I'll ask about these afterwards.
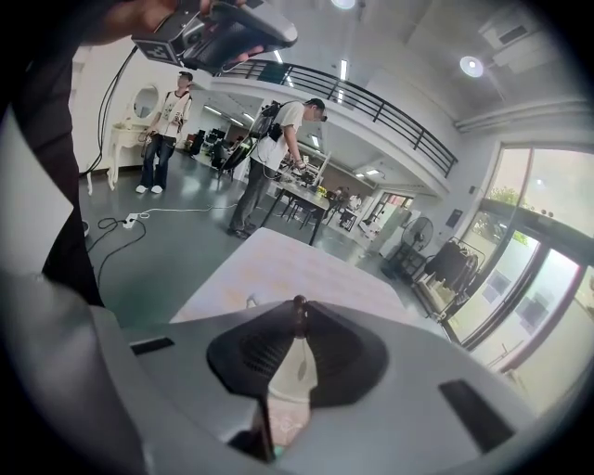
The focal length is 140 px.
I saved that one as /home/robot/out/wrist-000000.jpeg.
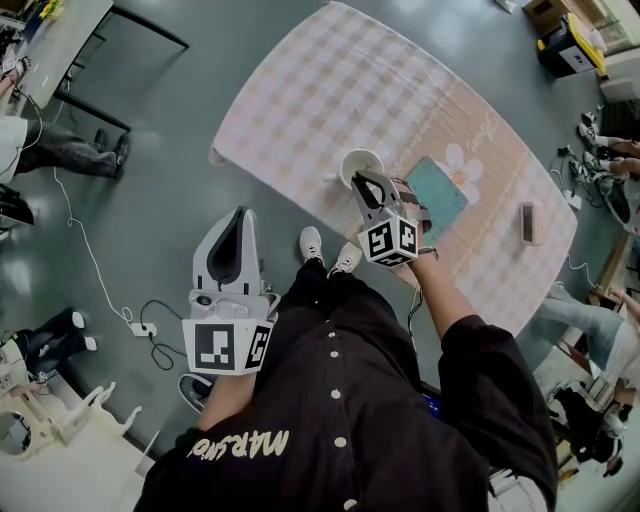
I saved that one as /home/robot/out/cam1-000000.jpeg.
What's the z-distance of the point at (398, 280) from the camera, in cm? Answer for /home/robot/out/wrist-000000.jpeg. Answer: 284
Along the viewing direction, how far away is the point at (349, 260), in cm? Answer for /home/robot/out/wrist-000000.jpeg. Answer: 261
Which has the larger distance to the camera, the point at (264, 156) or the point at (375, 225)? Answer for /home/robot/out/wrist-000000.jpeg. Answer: point at (375, 225)
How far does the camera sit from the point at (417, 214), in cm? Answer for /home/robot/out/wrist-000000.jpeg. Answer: 326
